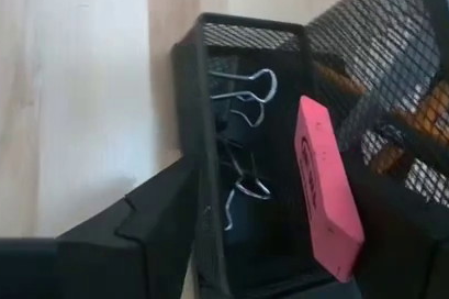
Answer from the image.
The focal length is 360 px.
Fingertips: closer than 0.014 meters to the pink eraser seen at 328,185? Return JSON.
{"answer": false}
